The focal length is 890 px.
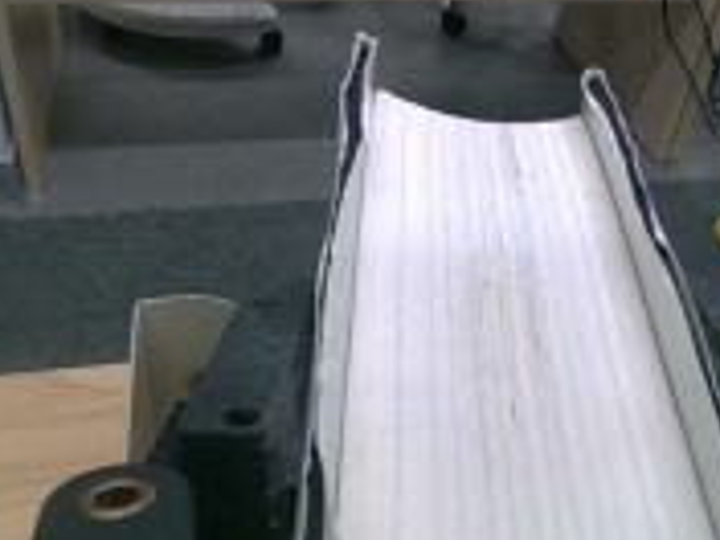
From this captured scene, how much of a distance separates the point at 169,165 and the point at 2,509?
1357 mm

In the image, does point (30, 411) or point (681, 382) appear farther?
point (30, 411)

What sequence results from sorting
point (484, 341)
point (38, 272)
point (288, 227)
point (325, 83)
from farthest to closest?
point (325, 83)
point (288, 227)
point (38, 272)
point (484, 341)

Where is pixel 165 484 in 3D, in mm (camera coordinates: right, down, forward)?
(-16, 18, 73)

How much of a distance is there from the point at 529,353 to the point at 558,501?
0.022m

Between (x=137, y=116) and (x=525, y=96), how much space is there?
0.828 meters

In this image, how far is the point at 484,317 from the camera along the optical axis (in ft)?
0.365

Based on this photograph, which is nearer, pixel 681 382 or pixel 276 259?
pixel 681 382

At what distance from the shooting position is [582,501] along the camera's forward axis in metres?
0.085

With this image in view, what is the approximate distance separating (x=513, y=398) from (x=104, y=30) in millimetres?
2081

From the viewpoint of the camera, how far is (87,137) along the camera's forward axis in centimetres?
168.5

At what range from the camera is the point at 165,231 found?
1482 mm

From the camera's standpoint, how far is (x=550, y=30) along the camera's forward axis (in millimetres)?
2233

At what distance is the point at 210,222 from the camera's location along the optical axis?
4.954 ft

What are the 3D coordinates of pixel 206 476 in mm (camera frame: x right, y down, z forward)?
(-13, 18, 76)

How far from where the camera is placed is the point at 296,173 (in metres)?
1.646

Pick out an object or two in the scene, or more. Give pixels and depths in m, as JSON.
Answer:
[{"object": "book", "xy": [497, 321], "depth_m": 0.111}]

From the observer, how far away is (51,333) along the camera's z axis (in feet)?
4.224
